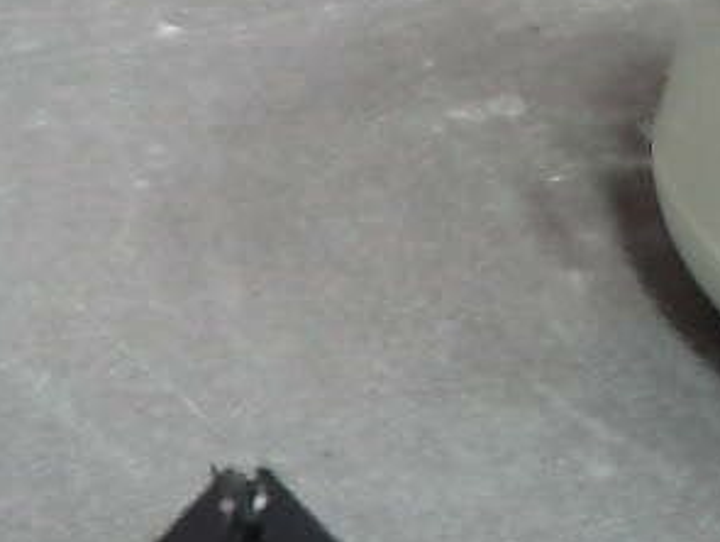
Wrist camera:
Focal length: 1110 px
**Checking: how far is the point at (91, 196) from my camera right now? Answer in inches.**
Roughly 14.4 inches

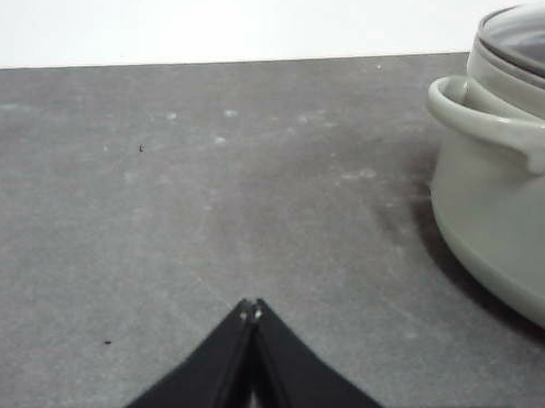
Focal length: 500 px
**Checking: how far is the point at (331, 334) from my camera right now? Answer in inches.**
Roughly 11.0 inches

